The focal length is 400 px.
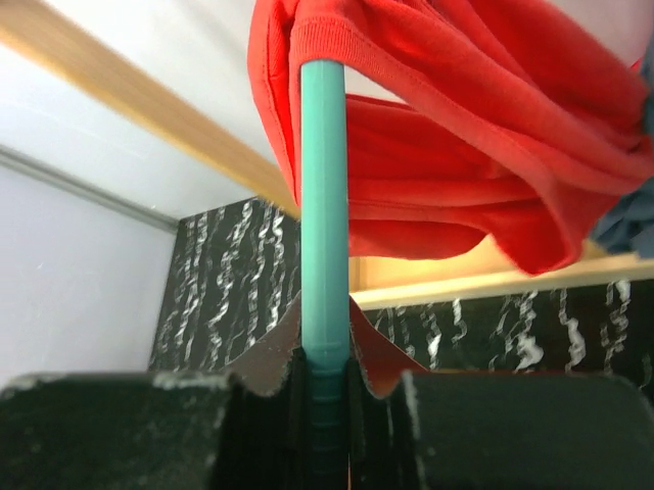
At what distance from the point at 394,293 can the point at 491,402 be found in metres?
0.562

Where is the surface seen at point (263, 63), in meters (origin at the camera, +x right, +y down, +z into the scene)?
(-0.019, -0.052, 0.112)

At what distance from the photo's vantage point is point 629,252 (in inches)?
17.13

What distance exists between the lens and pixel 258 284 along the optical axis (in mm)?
830

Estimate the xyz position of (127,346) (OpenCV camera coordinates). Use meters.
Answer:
(-0.488, 0.233, 0.952)

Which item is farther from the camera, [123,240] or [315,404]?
[123,240]

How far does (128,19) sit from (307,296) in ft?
1.848

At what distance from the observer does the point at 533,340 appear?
0.505 metres

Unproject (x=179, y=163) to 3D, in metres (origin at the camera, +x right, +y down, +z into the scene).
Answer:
(-0.313, -0.177, 0.822)

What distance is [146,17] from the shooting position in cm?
49.5

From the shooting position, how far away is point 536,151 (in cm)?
13.4

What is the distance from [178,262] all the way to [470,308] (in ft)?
2.481

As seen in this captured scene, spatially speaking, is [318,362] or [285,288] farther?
[285,288]

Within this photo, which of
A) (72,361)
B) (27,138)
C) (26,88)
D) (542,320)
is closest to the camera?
(542,320)

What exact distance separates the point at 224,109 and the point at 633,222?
58.3cm

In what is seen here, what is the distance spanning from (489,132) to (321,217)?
70mm

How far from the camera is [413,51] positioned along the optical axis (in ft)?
0.367

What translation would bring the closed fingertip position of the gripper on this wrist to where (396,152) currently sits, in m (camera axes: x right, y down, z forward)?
(0.028, -0.057, 0.007)

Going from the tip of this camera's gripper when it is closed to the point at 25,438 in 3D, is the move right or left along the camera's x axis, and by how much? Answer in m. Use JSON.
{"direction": "left", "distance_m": 0.022}

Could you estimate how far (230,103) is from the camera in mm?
636

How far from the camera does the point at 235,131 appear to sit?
0.703 meters

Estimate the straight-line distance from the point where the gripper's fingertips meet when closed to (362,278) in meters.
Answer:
0.529

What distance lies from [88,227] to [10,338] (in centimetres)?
27.7

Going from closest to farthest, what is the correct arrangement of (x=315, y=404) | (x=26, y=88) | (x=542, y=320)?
(x=315, y=404), (x=542, y=320), (x=26, y=88)

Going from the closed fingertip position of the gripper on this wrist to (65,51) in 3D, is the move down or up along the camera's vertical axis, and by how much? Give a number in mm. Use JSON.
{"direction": "up", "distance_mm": 180}

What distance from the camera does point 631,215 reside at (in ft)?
1.389

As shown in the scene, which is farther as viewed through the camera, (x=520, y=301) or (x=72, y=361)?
(x=72, y=361)
